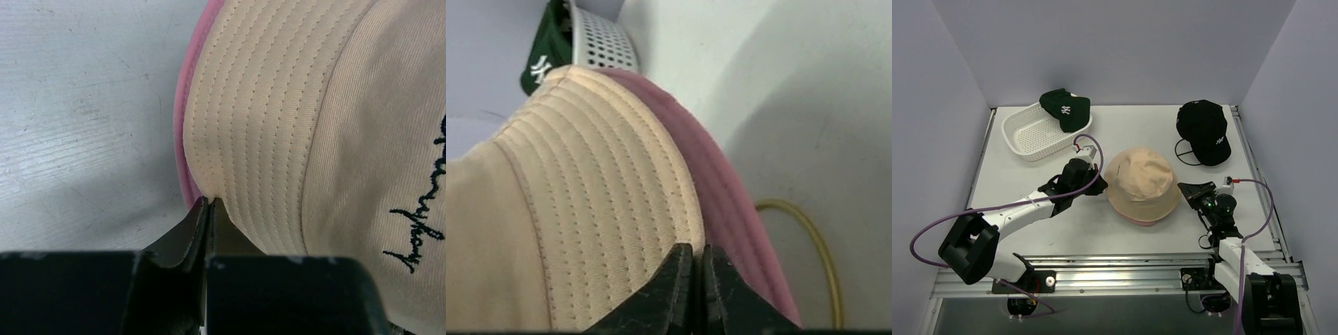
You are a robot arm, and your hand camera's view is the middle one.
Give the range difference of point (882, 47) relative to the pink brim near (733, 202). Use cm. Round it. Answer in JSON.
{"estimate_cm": 5}

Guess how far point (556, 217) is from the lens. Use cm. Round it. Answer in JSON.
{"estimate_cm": 18}

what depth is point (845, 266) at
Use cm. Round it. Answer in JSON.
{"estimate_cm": 24}

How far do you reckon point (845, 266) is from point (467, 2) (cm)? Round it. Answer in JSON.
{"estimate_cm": 68}

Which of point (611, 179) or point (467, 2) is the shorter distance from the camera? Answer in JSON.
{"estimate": "point (611, 179)"}

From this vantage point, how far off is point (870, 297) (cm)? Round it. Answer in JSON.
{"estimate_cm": 22}

